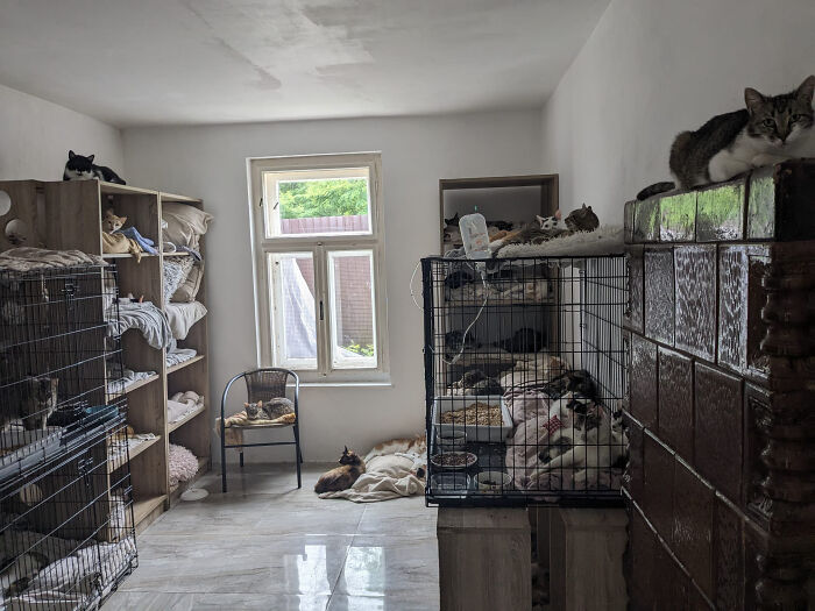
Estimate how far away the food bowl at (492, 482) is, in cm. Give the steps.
Edges: (476, 481), (512, 481)
Actual size ≈ 10.8 cm
Apparent size = 512 - 476 = 36 px
Focal length ≈ 620 px
Distance from the camera = focal length · actual size / apparent size = 620 · 10.8 / 36 = 186.0 cm
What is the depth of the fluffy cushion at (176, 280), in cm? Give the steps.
Edges: (167, 257), (167, 303)
Actual size ≈ 31.0 cm
Apparent size = 303 - 257 = 46 px
Distance from the camera = focal length · actual size / apparent size = 620 · 31.0 / 46 = 417.8 cm
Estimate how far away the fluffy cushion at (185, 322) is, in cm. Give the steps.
Edges: (164, 312), (207, 312)
Actual size ≈ 28.7 cm
Apparent size = 207 - 164 = 43 px
Distance from the camera = focal length · actual size / apparent size = 620 · 28.7 / 43 = 413.8 cm
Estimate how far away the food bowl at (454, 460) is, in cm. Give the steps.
Edges: (430, 460), (477, 460)
Actual size ≈ 15.0 cm
Apparent size = 477 - 430 = 47 px
Distance from the camera = focal length · actual size / apparent size = 620 · 15.0 / 47 = 197.9 cm
